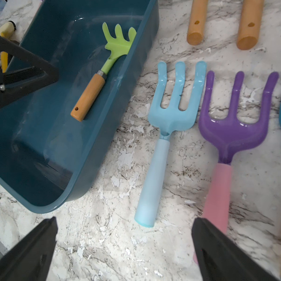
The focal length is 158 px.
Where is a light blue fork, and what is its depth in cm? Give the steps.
Location: (156, 158)
Opposite edges: (152, 226), (183, 62)
Apparent size = √((183 - 152)² + (226 - 62)²) = 167 px
Actual size ≈ 19.9 cm
Depth = focal length × actual size / apparent size = 158 × 19.9 / 167 = 18.8 cm
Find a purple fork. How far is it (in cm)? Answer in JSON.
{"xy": [232, 131], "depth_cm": 18.6}
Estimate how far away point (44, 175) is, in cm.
27.7
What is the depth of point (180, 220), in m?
0.192
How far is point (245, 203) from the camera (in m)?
0.172
